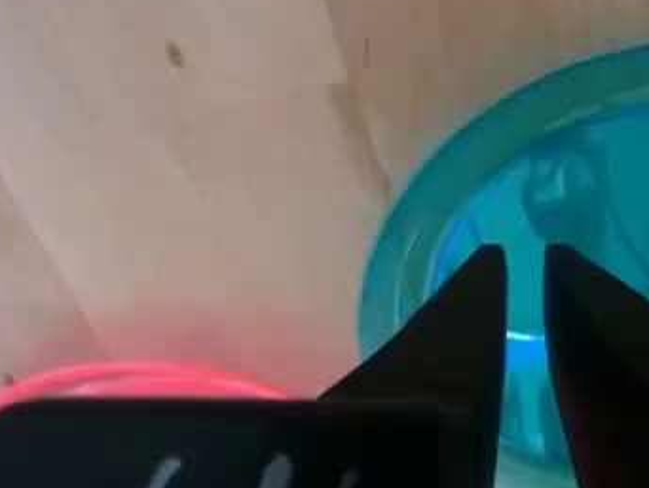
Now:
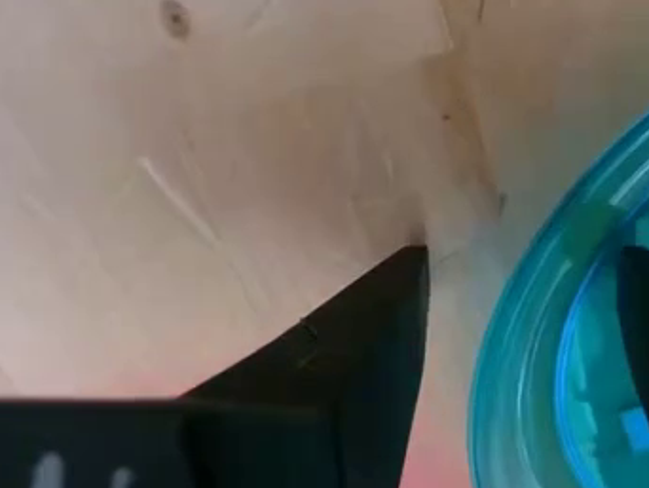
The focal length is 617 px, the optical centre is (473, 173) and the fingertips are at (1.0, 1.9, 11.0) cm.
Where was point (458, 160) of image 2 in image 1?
[355, 153]
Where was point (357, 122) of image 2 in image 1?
[287, 125]
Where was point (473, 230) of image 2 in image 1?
[367, 200]
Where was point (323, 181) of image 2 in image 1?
[265, 163]
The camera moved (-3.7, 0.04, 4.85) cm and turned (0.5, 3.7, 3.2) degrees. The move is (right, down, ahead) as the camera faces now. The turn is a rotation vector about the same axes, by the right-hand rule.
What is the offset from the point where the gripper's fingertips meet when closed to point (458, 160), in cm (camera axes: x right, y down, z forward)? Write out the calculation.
Match in image 1: (355, 153)
Lens distortion: small
Corrected for the turn = (355, 153) rotated by (-0.5, -3.7, -3.2) degrees = (312, 166)
Disparity in x = 312 − 458 = -146 px
Pixels from centre = 312 − 473 = -161 px
Depth = (focal length × move right − pixels from centre × move ahead) ÷ disparity = (617 × (-3.7) − (-161) × 4.85) ÷ (-146) = (-2282.9 − (-780.85)) ÷ (-146) = -1502.05 ÷ (-146) = 10.3 cm
Right of the camera = (x − centre x) × depth ÷ focal length = (458 − 473) × 10.3 ÷ 617 = -0.3 cm
Down from the camera = (y − centre y) × depth ÷ focal length = (160 − 173) × 10.3 ÷ 617 = -0.2 cm
From the fingertips = (right, down, depth) − fingertips = (-0.3, -0.2, 10.3) − (1.0, 1.9, 11.0) = (-1.3, -2.1, -0.7) cm
Between the fingers? no
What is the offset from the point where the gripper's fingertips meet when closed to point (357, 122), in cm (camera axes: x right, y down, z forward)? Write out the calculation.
Match in image 1: (287, 125)
Lens distortion: small
Corrected for the turn = (287, 125) rotated by (-0.5, -3.7, -3.2) degrees = (240, 141)
Disparity in x = 240 − 357 = -117 px
Pixels from centre = 240 − 473 = -233 px
Depth = (focal length × move right − pixels from centre × move ahead) ÷ disparity = (617 × (-3.7) − (-233) × 4.85) ÷ (-117) = (-2282.9 − (-1130.05)) ÷ (-117) = -1152.85 ÷ (-117) = 9.9 cm
Right of the camera = (x − centre x) × depth ÷ focal length = (357 − 473) × 9.9 ÷ 617 = -1.9 cm
Down from the camera = (y − centre y) × depth ÷ focal length = (122 − 173) × 9.9 ÷ 617 = -0.8 cm
From the fingertips = (right, down, depth) − fingertips = (-1.9, -0.8, 9.9) − (1.0, 1.9, 11.0) = (-2.9, -2.7, -1.1) cm
Between the fingers? no
